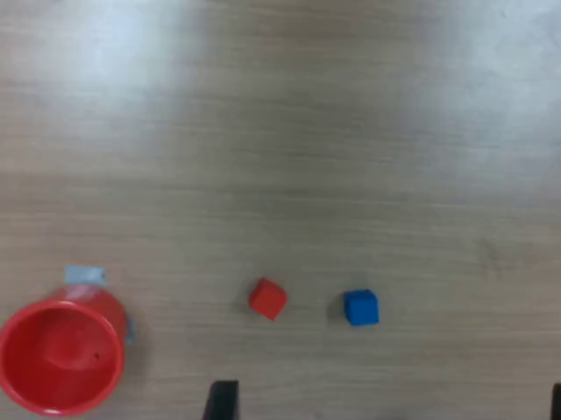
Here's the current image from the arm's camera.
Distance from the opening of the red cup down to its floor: 2.5 inches
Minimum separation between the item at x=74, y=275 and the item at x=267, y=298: 5.0 inches
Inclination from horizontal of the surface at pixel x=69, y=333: 9°
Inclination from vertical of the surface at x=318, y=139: 90°
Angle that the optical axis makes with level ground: 78°
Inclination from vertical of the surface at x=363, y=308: 84°
